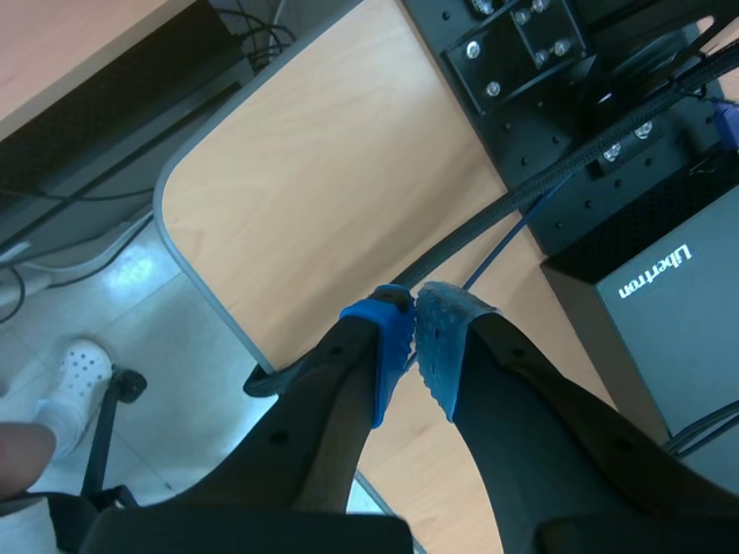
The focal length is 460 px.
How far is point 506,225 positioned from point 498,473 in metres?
0.31

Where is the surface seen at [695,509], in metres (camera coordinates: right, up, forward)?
(0.039, -0.027, 0.054)

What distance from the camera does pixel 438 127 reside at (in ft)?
1.15

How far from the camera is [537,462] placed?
7.6 cm

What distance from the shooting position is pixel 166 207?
33.2 centimetres

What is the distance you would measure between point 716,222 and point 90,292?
3.694 ft

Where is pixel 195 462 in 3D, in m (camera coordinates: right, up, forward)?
(-0.450, -0.448, 1.145)

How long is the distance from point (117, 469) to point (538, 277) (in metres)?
1.16

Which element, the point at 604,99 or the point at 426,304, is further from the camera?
the point at 604,99

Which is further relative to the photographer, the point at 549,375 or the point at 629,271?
the point at 629,271

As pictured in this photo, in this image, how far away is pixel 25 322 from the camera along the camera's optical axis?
100.8 centimetres

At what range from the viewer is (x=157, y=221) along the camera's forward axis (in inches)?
13.13

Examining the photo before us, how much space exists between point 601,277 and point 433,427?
0.632ft

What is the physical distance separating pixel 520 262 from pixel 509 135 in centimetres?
10.4

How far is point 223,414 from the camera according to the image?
44.42 inches

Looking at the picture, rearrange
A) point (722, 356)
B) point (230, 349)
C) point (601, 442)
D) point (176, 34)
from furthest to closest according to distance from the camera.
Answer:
point (230, 349) → point (176, 34) → point (722, 356) → point (601, 442)

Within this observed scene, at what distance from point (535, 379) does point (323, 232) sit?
28.8 centimetres

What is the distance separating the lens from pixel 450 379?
11.0cm

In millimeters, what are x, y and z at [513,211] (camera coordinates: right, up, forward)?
(104, 55, 336)

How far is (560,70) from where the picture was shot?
1.076 ft

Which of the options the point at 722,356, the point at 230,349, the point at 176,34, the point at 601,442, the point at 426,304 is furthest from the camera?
the point at 230,349

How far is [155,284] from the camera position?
1.04m

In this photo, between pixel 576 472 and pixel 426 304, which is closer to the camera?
pixel 576 472
